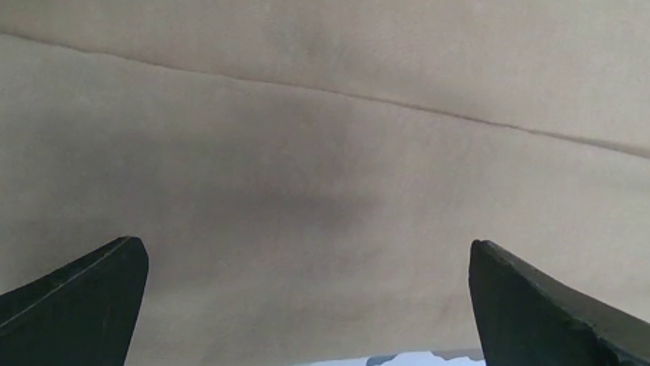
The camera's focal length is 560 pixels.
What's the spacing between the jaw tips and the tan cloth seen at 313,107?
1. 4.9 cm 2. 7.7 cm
1
